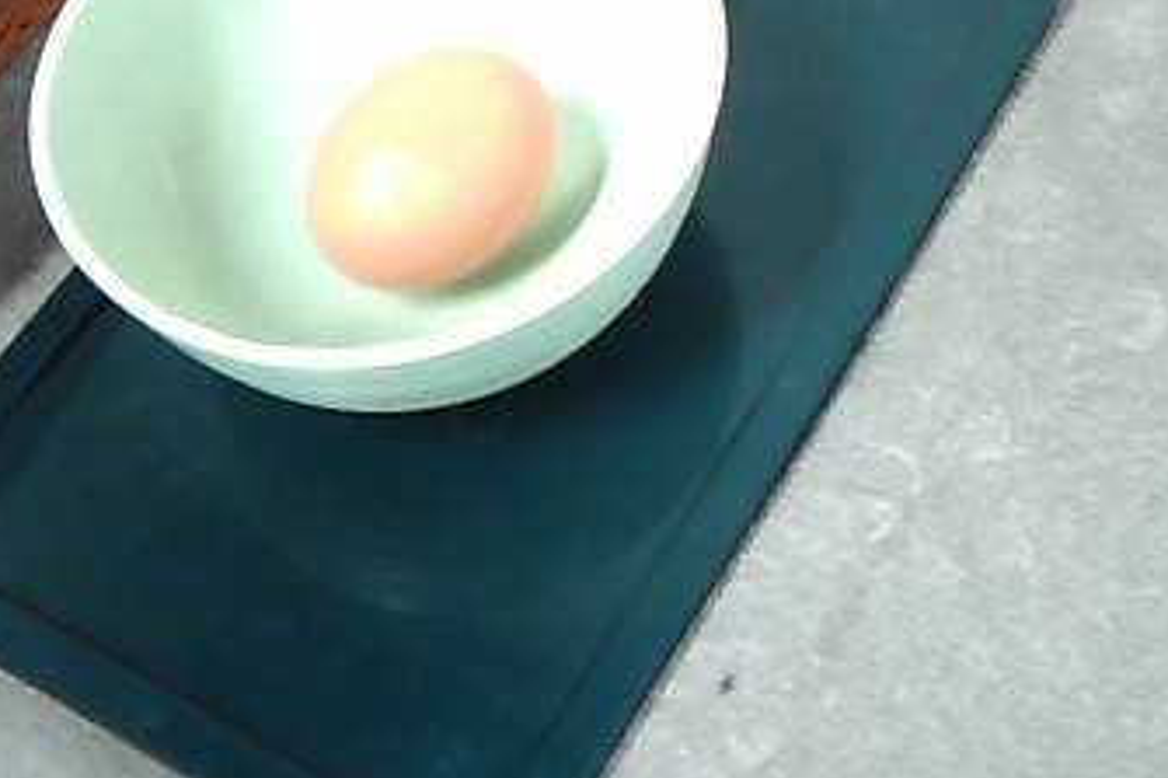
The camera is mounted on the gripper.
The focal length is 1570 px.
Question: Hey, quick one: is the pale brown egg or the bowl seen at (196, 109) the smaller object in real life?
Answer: the pale brown egg

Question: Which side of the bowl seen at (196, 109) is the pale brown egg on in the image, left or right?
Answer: right

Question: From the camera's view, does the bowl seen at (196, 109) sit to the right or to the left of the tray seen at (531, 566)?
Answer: left

